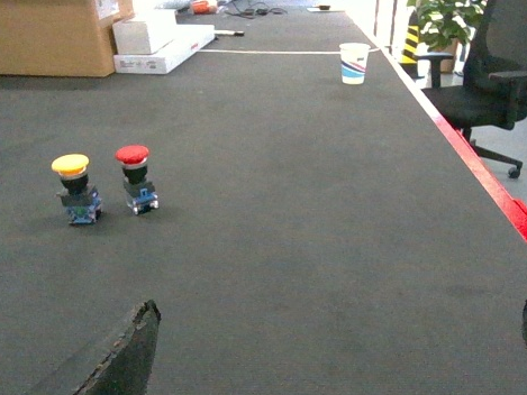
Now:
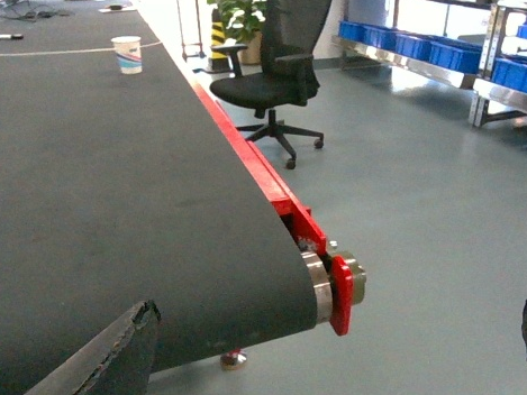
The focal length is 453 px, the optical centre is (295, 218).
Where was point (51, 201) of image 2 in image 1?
[287, 248]
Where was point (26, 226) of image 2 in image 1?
[263, 282]
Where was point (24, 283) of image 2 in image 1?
[267, 379]
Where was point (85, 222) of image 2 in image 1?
[331, 292]
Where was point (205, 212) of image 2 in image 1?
[485, 311]
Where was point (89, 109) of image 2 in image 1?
[314, 124]
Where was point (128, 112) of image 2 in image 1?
[357, 134]
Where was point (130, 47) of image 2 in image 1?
[358, 56]
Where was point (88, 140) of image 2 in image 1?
[318, 166]
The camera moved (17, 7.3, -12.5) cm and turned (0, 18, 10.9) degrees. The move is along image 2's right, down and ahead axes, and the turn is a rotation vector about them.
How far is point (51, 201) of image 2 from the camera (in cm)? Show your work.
Match in image 1: (287, 248)
Lens distortion: small
Without the rotation = (287, 248) rotated by (0, -18, -10.9) degrees = (146, 265)
Disparity in x = 146 − 51 = 95 px
Pixels from centre = 146 − 295 = -149 px
Depth = (focal length × move right − pixels from centre × move ahead) / disparity = (453 × 17 − (-149) × (-12.5)) / 95 = (7701 − 1862.5) / 95 = 5838.5 / 95 = 61.5 cm
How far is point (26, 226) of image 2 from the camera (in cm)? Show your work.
Match in image 1: (263, 282)
Lens distortion: small
Without the rotation = (263, 282) rotated by (0, -18, -10.9) degrees = (127, 306)
Disparity in x = 127 − 26 = 101 px
Pixels from centre = 127 − 295 = -168 px
Depth = (focal length × move right − pixels from centre × move ahead) / disparity = (453 × 17 − (-168) × (-12.5)) / 101 = (7701 − 2100) / 101 = 5601 / 101 = 55.5 cm
